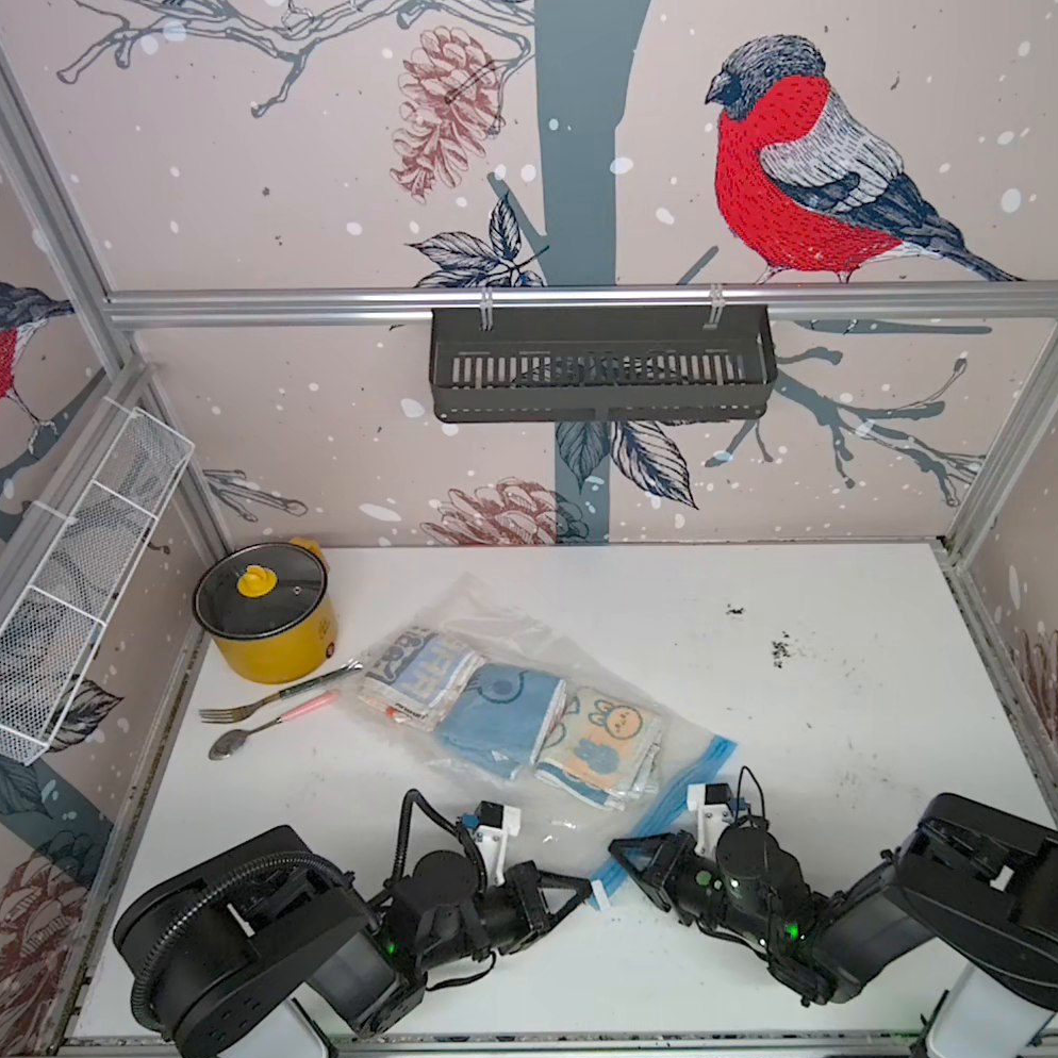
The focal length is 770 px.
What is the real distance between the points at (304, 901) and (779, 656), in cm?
76.4
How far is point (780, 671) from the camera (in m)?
1.083
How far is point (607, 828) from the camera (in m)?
0.897
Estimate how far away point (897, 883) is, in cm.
51.7
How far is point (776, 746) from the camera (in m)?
0.999
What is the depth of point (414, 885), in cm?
68.1
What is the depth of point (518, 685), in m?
1.019
